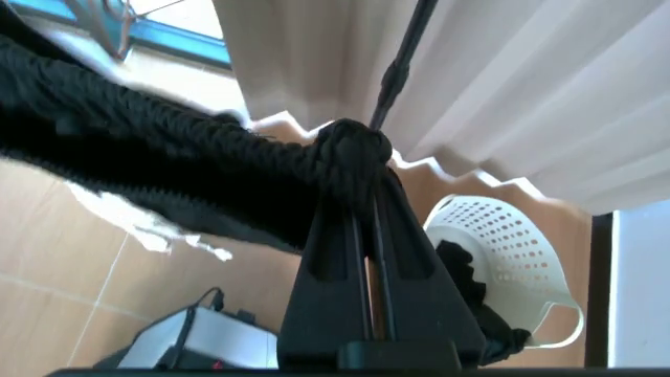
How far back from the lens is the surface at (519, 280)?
Approx. 1.105 metres
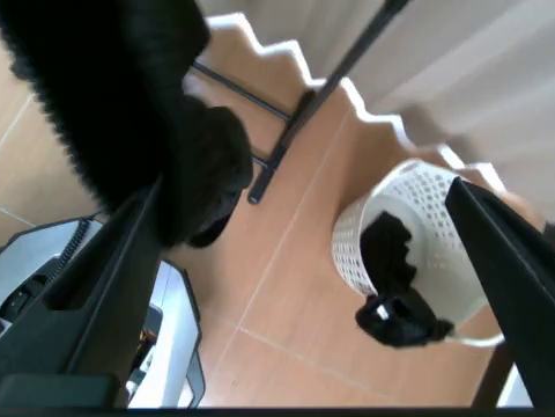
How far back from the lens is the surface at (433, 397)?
Approx. 1.260 metres
